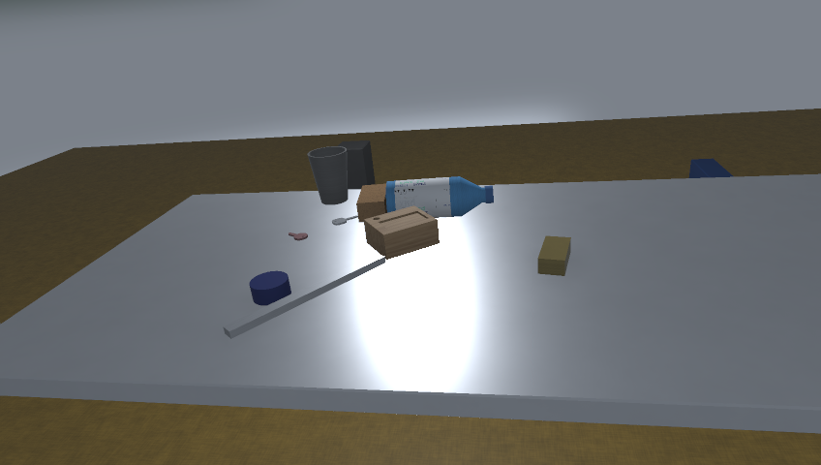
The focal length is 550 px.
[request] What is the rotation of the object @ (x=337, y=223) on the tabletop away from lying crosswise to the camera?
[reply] 28 degrees
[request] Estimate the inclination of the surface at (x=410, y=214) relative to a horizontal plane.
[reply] 7 degrees
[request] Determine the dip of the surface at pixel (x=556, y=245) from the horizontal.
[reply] 0 degrees
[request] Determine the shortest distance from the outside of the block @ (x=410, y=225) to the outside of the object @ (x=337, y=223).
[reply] 10.1 centimeters
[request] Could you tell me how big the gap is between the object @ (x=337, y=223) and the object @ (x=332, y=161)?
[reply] 8.1 centimeters
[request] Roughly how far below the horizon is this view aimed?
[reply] 24 degrees
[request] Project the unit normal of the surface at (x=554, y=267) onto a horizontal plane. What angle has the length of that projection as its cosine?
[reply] 0 degrees
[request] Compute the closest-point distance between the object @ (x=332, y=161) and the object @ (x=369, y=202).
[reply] 3.9 centimeters
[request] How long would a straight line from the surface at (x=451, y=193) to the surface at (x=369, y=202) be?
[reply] 14.6 centimeters
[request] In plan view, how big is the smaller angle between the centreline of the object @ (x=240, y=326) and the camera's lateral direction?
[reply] 43 degrees
